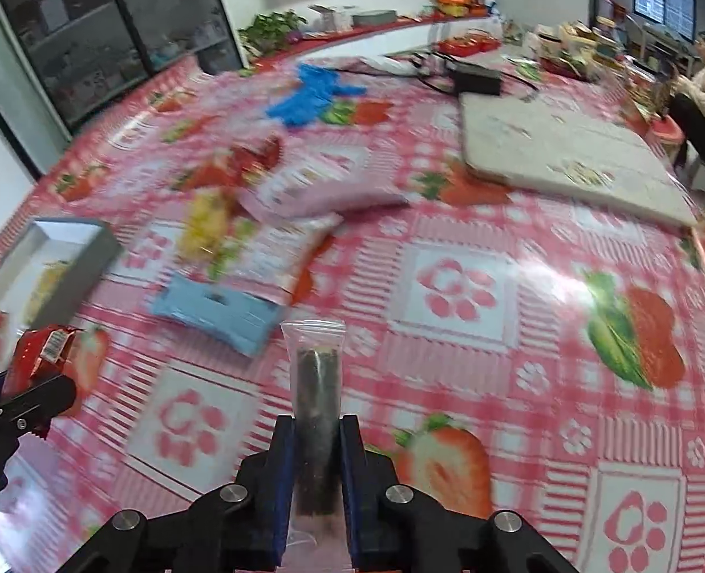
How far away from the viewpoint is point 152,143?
434 mm

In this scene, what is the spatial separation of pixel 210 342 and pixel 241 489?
5.57 inches

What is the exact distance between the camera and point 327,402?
114mm

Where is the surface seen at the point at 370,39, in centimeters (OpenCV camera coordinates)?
(16.1, -164.3, 190.9)

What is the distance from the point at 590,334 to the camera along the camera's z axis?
6.76 inches

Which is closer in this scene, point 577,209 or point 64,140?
point 577,209

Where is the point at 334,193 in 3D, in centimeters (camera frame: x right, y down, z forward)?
(-1.1, -6.4, 23.6)

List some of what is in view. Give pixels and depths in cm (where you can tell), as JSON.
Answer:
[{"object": "light blue packet", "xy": [223, 317], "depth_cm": 19.1}, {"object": "clear-wrapped dark snack stick", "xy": [315, 396]}]

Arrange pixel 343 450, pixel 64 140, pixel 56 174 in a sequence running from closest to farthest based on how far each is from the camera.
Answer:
pixel 343 450 < pixel 56 174 < pixel 64 140

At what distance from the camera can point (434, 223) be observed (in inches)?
9.35

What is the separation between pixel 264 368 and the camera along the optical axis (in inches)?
7.19

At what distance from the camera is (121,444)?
15.9 centimetres

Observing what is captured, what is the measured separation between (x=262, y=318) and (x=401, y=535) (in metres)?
0.147

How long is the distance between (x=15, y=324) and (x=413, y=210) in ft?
1.311

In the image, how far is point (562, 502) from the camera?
0.395 feet

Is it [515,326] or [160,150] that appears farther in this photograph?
[160,150]

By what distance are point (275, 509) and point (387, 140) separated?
1.058ft

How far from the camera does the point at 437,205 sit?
24.9cm
